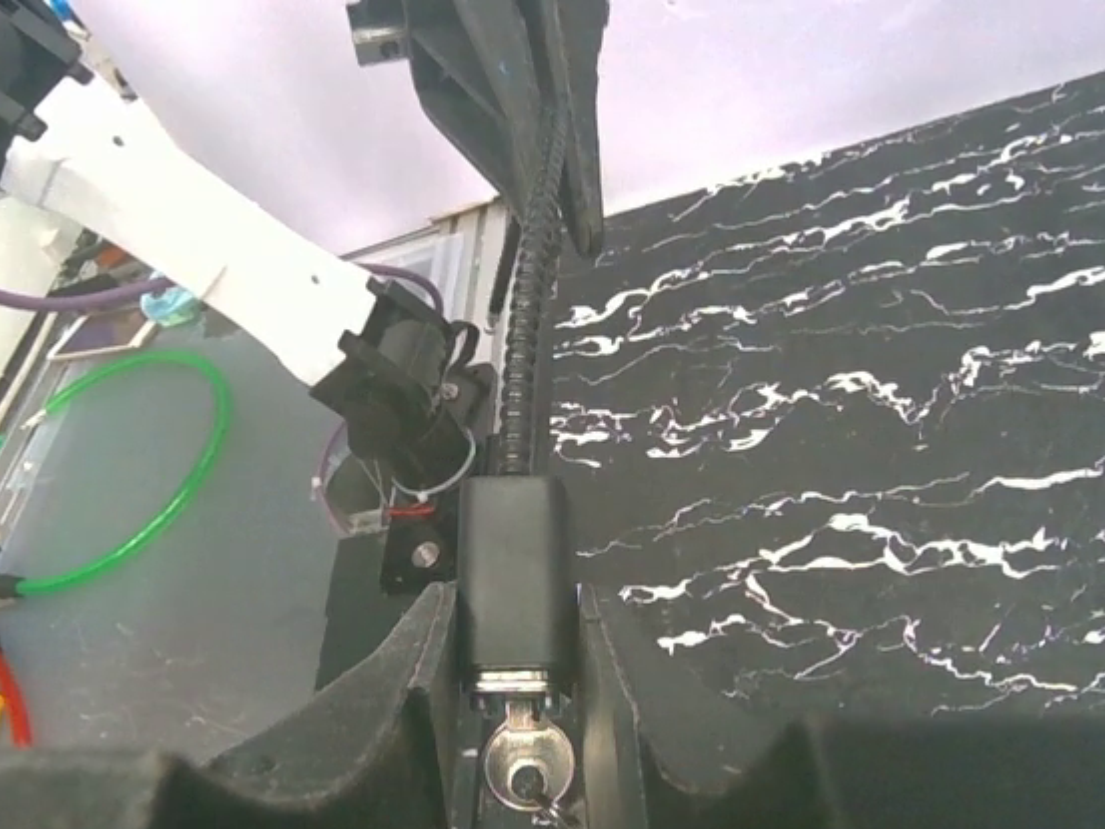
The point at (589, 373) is 0.0 cm above the table.
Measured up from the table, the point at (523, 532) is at 32.9 cm.
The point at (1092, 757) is 39.2 cm above the table.
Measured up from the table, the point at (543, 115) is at 32.5 cm.
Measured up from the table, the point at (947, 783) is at 39.4 cm.
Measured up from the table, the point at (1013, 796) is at 39.3 cm.
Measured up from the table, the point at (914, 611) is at 0.0 cm.
